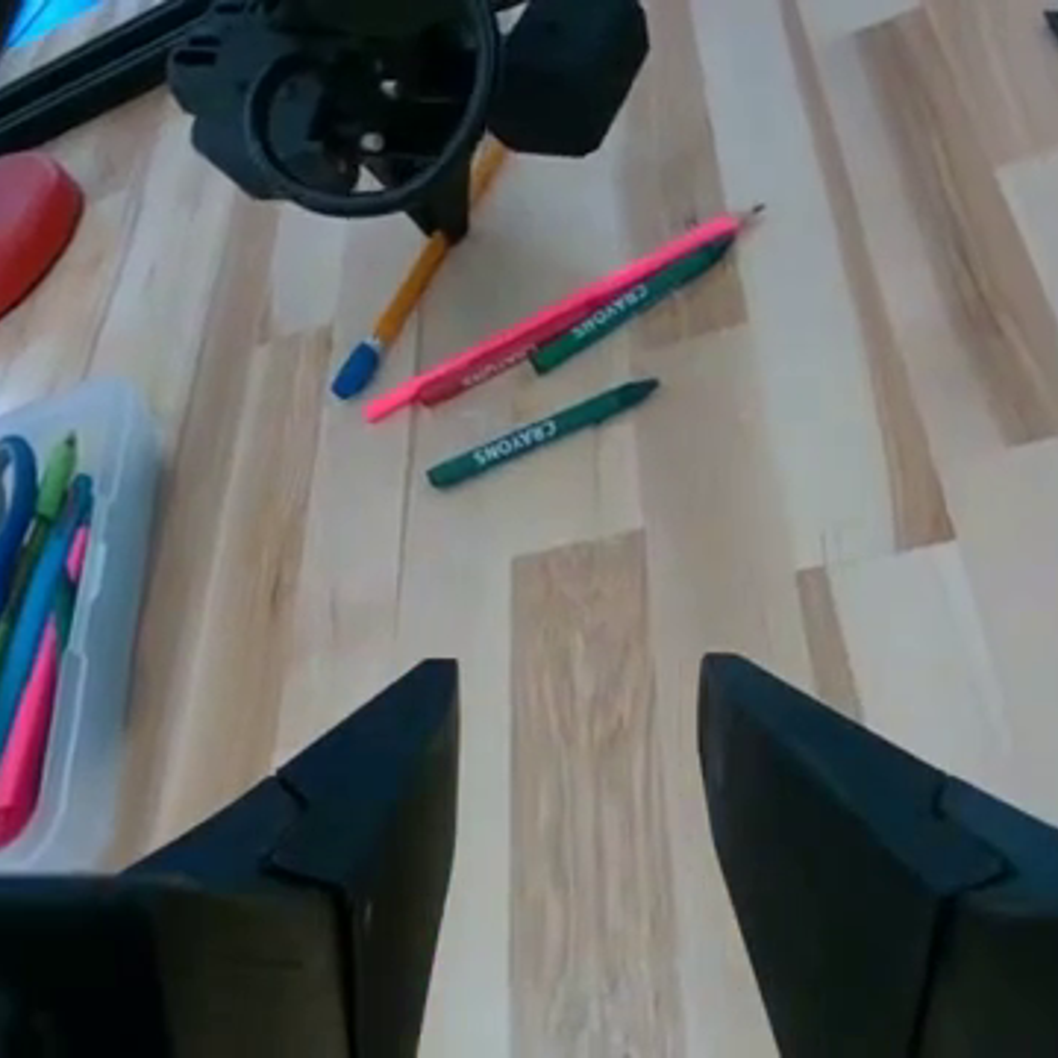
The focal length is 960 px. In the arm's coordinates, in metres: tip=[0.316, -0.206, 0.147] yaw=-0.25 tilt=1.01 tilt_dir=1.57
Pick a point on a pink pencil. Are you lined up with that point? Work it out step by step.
Pink pencil: pixel (565, 310)
Where the gripper would land if it went straight down: (781, 967)
Offset right in the image ~ -0.039 m
Offset up in the image ~ 0.235 m
Image right, in the arm's axes = (cos(yaw), sin(yaw)) = (cos(-0.25), sin(-0.25)) = (0.969, -0.247)
Image up, in the arm's axes = (-sin(yaw), cos(yaw)) = (0.247, 0.969)
Move = offset right * image right + offset up * image up = -0.039 * (0.969, -0.247) + 0.235 * (0.247, 0.969) = (0.020, 0.237) m
Goal = tip + move = (0.316, -0.206) + (0.020, 0.237) = (0.336, 0.031) m
Length of the move = sqrt(0.020**2 + 0.237**2) = 0.238 m
Lined up (within 0.02 m)? 0.238 >= 0.02, so no
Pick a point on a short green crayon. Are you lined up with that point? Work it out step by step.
Short green crayon: pixel (542, 436)
Where the gripper would land if it went straight down: (781, 967)
Offset right in the image ~ -0.052 m
Offset up in the image ~ 0.179 m
Image right, in the arm's axes = (cos(yaw), sin(yaw)) = (cos(-0.25), sin(-0.25)) = (0.969, -0.247)
Image up, in the arm's axes = (-sin(yaw), cos(yaw)) = (0.247, 0.969)
Move = offset right * image right + offset up * image up = -0.052 * (0.969, -0.247) + 0.179 * (0.247, 0.969) = (-0.006, 0.186) m
Goal = tip + move = (0.316, -0.206) + (-0.006, 0.186) = (0.310, -0.020) m
Length of the move = sqrt((-0.006)**2 + 0.186**2) = 0.186 m
Lined up (within 0.02 m)? 0.186 >= 0.02, so no
